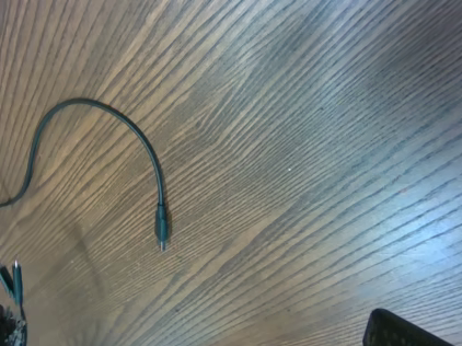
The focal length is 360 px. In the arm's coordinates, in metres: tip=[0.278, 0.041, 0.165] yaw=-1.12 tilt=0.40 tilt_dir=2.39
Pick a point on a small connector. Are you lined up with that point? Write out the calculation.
Small connector: at (161, 212)
Going straight down, the gripper lands at: (294, 114)
Gap right in the picture: about -0.101 m
Gap up in the picture: about -0.106 m
Picture right, in the arm's axes = (cos(yaw), sin(yaw)) = (cos(-1.12), sin(-1.12)) = (0.436, -0.900)
Picture up, in the arm's axes = (-sin(yaw), cos(yaw)) = (0.900, 0.436)
Move = gap right * picture right + gap up * picture up = -0.101 * (0.436, -0.900) + (-0.106) * (0.900, 0.436) = (-0.139, 0.045) m
Goal = tip + move = (0.278, 0.041) + (-0.139, 0.045) = (0.139, 0.086) m
Length of the move = sqrt((-0.139)^2 + 0.045^2) = 0.146 m
Lined up (within 0.02 m)? 0.146 >= 0.02, so no
